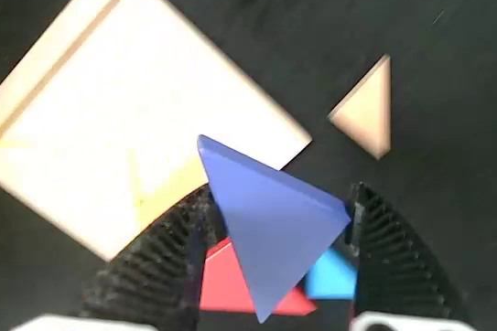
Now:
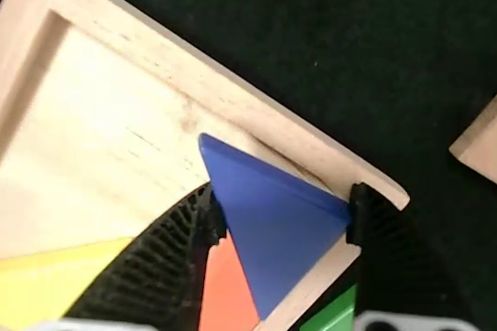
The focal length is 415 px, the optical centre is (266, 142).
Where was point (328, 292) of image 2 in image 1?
hidden
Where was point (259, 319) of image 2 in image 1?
hidden
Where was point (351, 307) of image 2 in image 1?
hidden
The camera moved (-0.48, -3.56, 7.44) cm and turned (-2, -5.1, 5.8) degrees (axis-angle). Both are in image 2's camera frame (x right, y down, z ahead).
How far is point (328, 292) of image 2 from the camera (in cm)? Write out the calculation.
In image 1: hidden, so can't triangulate
Depth ≈ 14.8 cm
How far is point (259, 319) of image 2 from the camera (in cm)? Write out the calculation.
In image 1: hidden, so can't triangulate
Depth ≈ 14.3 cm
